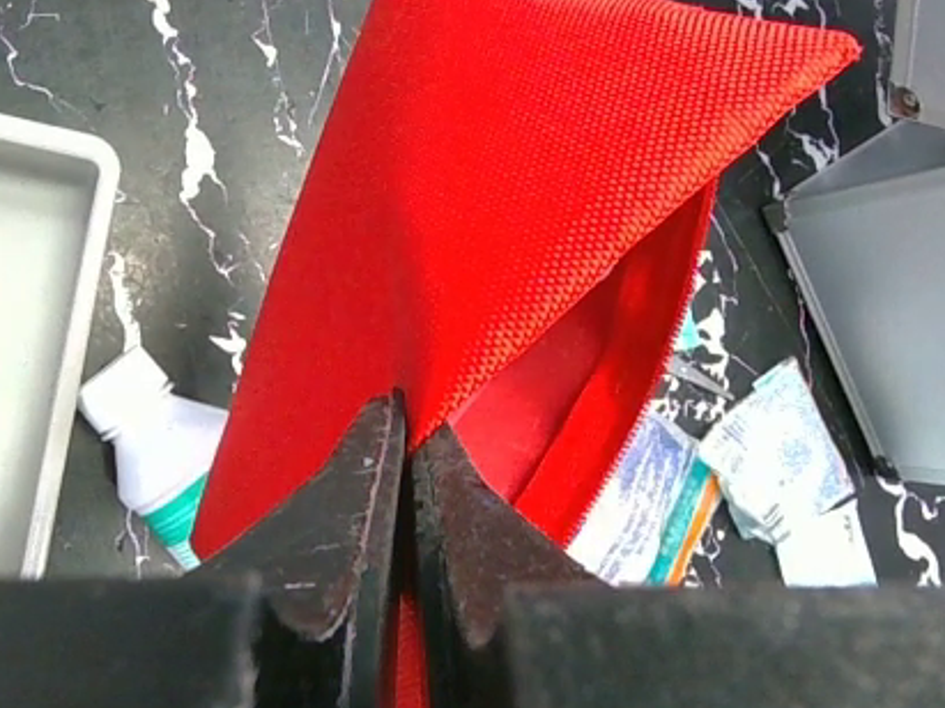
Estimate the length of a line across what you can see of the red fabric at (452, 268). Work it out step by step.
Real span ~ 8.5 cm
Endpoints: (294, 211), (668, 347)
Span in the image = sqrt((668 - 294)**2 + (347 - 211)**2) = 398 px
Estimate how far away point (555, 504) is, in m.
0.200
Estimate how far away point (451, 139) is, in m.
0.149
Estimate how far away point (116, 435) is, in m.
0.294
